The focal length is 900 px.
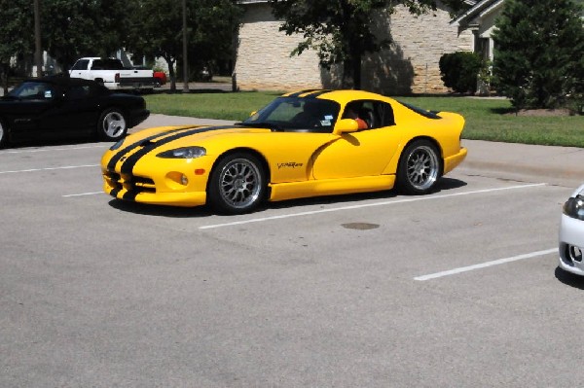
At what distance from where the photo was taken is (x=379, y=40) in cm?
3975

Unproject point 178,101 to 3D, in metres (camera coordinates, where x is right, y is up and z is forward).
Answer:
(-4.12, 3.36, 32.69)

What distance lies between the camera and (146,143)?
1012 cm

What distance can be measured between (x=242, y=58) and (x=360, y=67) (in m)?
8.88

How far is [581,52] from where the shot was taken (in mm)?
23188

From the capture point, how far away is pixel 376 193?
1145 centimetres

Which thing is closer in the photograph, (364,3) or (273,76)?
(364,3)

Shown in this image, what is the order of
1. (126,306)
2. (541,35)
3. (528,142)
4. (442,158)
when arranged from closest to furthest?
(126,306) → (442,158) → (528,142) → (541,35)

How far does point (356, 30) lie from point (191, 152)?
87.1 ft

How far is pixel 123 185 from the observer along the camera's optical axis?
32.3 feet

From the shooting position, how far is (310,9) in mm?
35125

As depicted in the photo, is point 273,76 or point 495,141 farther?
point 273,76

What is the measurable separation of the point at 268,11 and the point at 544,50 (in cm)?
2279

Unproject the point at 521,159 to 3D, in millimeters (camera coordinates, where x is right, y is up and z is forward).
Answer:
(3521, 523, 13820)

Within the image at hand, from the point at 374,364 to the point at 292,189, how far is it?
518 cm

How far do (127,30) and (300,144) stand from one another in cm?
3695

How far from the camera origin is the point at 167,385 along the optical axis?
4691 millimetres

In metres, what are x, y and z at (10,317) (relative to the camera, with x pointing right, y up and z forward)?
(-1.84, -0.81, 5.89)

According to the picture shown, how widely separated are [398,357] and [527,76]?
1992 cm

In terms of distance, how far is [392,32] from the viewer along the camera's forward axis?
39.7 m

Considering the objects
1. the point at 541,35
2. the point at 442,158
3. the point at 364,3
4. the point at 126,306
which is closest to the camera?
the point at 126,306

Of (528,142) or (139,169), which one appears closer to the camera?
(139,169)

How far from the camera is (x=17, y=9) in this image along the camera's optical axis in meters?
43.8
